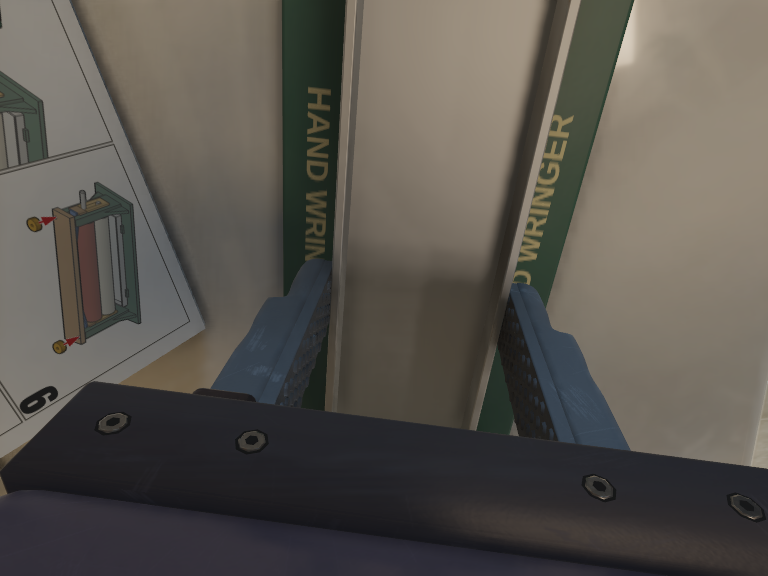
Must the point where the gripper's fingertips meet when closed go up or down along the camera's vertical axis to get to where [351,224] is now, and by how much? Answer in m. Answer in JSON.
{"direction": "up", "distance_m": 0.024}

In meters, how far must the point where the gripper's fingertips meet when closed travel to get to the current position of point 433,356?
0.027

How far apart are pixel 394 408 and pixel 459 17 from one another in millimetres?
136

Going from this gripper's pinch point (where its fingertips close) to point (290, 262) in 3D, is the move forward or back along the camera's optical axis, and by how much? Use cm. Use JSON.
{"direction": "forward", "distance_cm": 8.5}

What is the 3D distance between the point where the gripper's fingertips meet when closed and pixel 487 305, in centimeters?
2.5

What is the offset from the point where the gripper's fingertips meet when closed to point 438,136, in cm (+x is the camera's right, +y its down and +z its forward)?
(0.5, -4.8, -2.2)

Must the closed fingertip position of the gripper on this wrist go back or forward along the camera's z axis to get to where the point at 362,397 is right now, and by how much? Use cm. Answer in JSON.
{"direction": "forward", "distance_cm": 2.4}

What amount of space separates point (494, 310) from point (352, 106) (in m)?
0.076

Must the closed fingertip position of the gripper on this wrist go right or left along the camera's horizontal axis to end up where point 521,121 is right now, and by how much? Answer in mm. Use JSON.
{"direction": "right", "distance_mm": 28}

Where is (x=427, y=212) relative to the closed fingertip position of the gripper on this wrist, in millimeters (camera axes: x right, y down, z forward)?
(3, -27, -12)

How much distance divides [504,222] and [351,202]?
0.049 meters

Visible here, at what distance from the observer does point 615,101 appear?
8.37 inches

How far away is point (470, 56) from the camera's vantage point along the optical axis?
0.430ft

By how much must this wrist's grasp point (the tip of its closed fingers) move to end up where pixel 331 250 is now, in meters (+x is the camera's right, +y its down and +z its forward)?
(-0.038, -0.022, 0.080)

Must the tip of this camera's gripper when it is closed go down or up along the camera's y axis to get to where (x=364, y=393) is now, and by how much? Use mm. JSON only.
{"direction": "down", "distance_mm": 38}

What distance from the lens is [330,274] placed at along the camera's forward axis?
0.152m

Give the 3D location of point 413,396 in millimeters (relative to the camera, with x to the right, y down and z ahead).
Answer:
(11, 42, 185)

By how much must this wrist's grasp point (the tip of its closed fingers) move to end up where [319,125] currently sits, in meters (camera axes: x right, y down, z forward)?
(-0.040, -0.077, 0.053)

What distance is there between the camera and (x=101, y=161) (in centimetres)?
22.5

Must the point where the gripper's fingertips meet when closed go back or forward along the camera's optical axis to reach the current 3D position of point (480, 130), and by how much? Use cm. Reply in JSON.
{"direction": "back", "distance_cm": 2.4}
